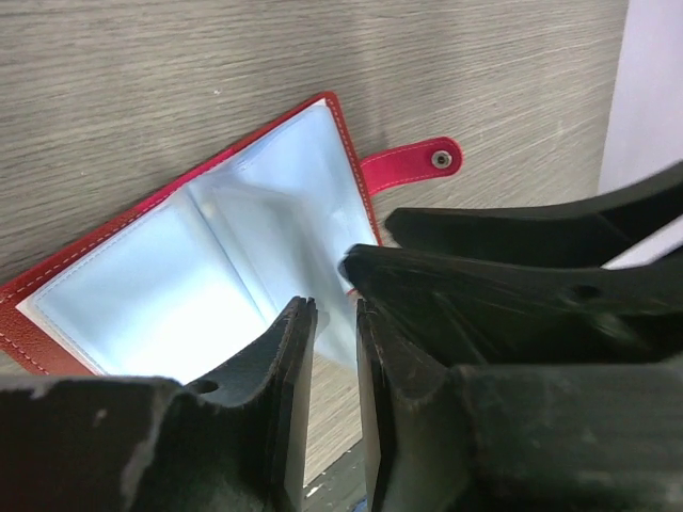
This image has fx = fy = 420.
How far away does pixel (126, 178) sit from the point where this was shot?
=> 14.6 cm
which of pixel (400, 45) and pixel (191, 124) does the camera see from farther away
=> Pixel (400, 45)
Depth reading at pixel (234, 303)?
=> 18.0 cm
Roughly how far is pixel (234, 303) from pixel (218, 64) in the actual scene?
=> 9.5 cm
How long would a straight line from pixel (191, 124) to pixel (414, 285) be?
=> 10.1 cm
